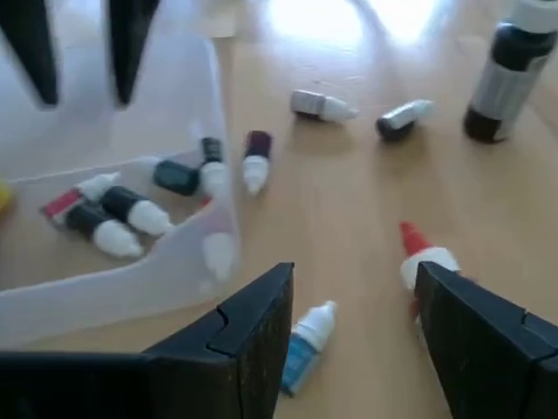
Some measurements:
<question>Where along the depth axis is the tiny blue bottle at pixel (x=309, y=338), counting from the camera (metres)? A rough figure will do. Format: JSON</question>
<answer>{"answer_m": 0.17}</answer>
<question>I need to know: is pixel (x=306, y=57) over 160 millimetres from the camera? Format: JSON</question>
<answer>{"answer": true}</answer>
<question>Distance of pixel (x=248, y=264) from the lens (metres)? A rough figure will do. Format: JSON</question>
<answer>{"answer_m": 0.22}</answer>
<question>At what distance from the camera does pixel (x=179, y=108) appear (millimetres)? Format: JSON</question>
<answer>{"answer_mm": 309}</answer>
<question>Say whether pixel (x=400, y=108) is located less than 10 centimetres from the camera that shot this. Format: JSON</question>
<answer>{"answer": false}</answer>
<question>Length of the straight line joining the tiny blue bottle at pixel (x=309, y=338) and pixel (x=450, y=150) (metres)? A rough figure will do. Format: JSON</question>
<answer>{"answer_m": 0.17}</answer>
